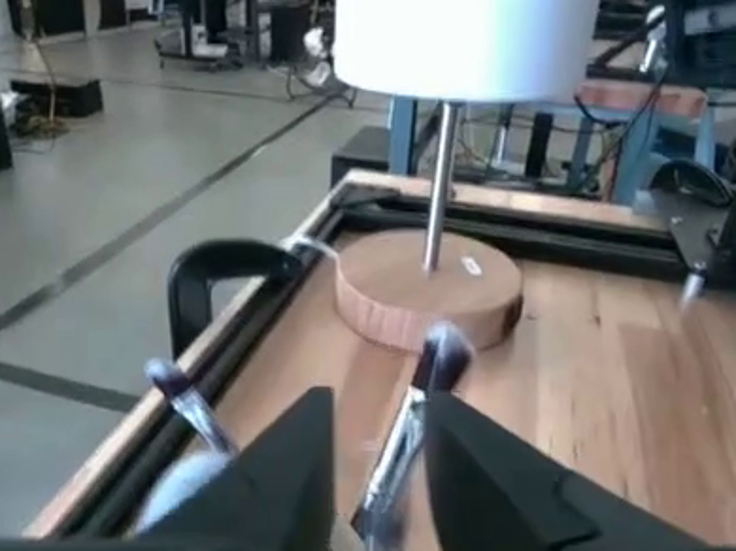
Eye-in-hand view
Which horizontal and vertical shift centers the end effector on the brush handle seen at column 391, row 465, in cm? Answer in JSON. Use signs: + is right and up.
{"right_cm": 1.0, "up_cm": -7.1}
